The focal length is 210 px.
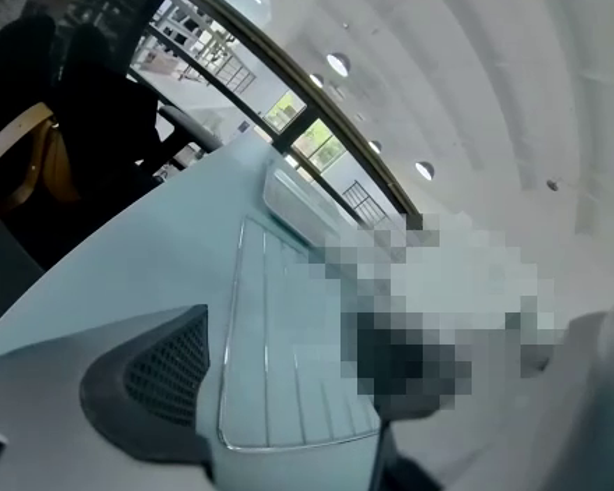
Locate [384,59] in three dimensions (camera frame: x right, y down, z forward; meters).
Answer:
(1.725, -3.702, 3.224)

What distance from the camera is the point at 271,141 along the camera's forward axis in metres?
0.71

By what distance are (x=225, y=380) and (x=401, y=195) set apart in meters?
0.96

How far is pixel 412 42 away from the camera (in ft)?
8.12

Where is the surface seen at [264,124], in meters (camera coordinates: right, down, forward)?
(-0.151, -0.437, 0.677)

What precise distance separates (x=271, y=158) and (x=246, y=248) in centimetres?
38.8

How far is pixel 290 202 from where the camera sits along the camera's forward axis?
0.39 m

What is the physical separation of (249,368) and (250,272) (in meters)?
0.09

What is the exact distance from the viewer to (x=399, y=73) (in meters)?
3.32

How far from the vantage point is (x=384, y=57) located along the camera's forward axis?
10.486 feet

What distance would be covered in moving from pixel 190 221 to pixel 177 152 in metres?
0.51

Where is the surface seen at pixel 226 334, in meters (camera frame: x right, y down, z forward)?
(-0.053, 0.062, 0.136)

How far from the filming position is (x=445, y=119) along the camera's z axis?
3.57 m

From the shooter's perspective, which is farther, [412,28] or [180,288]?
[412,28]

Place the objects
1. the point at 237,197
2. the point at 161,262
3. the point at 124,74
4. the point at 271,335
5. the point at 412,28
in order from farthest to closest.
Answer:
the point at 412,28
the point at 124,74
the point at 237,197
the point at 271,335
the point at 161,262

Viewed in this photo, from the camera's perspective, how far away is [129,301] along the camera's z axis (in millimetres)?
94

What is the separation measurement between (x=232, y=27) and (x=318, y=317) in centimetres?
83.8

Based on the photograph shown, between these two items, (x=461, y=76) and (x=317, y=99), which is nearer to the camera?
(x=317, y=99)

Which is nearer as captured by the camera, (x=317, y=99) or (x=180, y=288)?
(x=180, y=288)

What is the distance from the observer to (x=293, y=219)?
348 mm

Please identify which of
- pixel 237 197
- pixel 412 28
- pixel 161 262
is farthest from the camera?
pixel 412 28

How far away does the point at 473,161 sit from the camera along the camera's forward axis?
3904 millimetres

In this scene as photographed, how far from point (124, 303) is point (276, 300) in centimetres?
13.0
